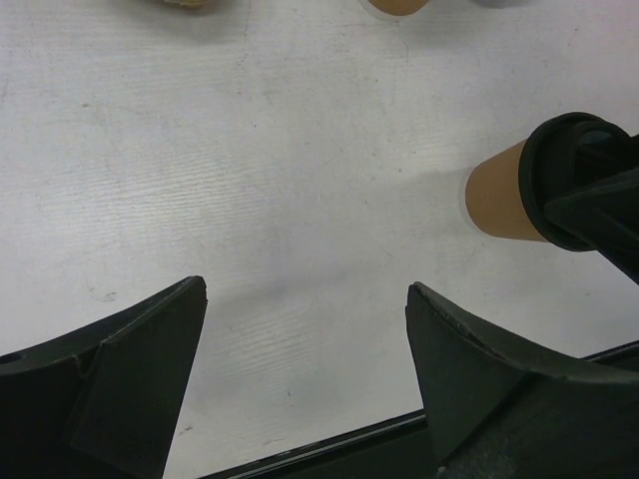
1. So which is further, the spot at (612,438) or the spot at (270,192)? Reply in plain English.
Of the spot at (612,438) and the spot at (270,192), the one farther from the camera is the spot at (270,192).
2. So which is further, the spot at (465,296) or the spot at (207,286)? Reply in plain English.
Of the spot at (465,296) and the spot at (207,286), the one farther from the camera is the spot at (465,296).
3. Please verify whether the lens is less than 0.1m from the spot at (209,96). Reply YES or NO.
NO
